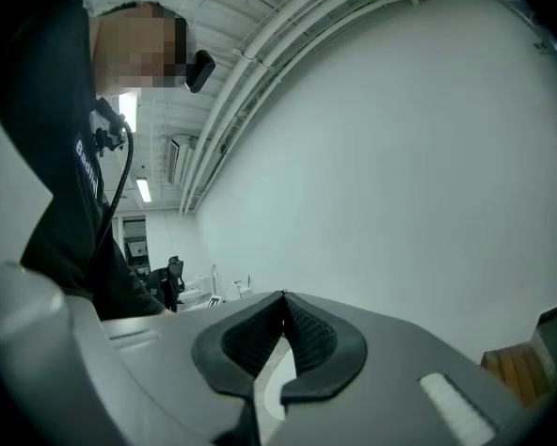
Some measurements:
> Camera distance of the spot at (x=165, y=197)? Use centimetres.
about 311.7 cm
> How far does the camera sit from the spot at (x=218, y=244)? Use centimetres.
about 245.1 cm
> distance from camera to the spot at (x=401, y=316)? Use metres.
about 0.546 m
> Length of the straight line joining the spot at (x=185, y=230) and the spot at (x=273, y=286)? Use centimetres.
about 343.5 cm
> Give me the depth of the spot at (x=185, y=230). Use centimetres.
about 364.1 cm
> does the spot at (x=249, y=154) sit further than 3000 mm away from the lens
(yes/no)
no
